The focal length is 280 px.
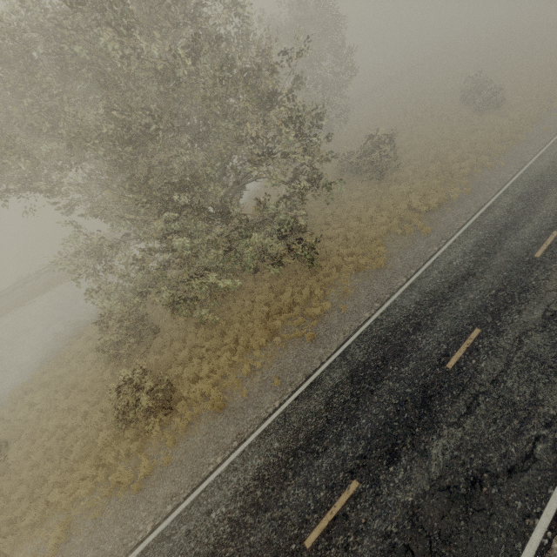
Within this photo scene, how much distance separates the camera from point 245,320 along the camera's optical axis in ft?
51.9

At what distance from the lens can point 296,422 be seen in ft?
34.8

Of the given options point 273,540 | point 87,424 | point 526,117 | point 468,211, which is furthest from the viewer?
point 526,117

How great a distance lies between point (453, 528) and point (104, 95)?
17649 millimetres

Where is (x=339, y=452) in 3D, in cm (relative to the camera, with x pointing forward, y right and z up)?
(938, 207, -585)

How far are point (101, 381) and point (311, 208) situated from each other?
62.3 ft

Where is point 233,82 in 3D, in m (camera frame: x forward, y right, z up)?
(9.97, -1.60, 7.02)

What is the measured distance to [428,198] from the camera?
18.7m

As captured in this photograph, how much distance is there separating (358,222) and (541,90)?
25637mm

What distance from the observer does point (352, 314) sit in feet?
45.6

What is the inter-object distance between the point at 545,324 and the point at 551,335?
0.51 m

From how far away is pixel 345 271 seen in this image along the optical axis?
53.1 feet

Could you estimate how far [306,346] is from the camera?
13.3m

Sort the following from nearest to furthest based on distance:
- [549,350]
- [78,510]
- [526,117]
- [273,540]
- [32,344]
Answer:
[273,540]
[549,350]
[78,510]
[32,344]
[526,117]

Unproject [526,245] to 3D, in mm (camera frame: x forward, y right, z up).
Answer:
(13406, 11919, 1571)

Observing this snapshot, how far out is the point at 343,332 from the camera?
522 inches

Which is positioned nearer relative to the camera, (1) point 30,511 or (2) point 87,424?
(1) point 30,511

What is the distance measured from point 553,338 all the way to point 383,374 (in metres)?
6.08

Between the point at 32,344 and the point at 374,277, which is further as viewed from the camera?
the point at 32,344

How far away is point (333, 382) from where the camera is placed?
11336 mm

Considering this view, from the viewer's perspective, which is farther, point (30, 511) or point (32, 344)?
point (32, 344)

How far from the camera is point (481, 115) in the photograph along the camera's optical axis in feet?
88.3
